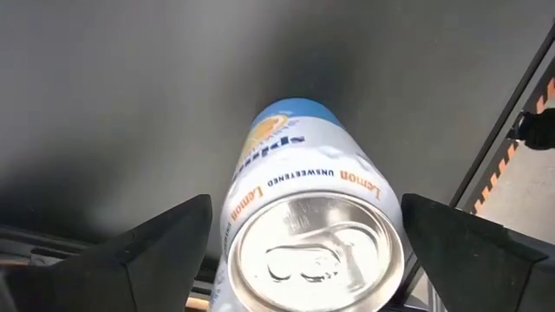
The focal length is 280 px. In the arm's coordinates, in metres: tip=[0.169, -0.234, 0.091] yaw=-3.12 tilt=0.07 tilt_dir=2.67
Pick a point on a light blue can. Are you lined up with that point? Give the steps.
Light blue can: pixel (298, 216)
Where the gripper would land: (305, 207)
Error right in the picture: about -0.006 m
Error up in the picture: about 0.009 m (as if seen from straight overhead; perspective puts the point's pixel below the landing spot)
Picture right, in the arm's axes = (cos(yaw), sin(yaw)) = (cos(-3.12), sin(-3.12)) = (-1.000, -0.022)
Picture up, in the arm's axes = (-sin(yaw), cos(yaw)) = (0.022, -1.000)
Move = error right * picture right + error up * picture up = -0.006 * (-1.000, -0.022) + 0.009 * (0.022, -1.000) = (0.006, -0.009) m
New position = tip + move = (0.169, -0.234) + (0.006, -0.009) = (0.175, -0.243) m
Distance to move = sqrt(0.006^2 + (-0.009)^2) = 0.011 m
Lined up (within 0.02 m)? 0.011 < 0.02, so yes
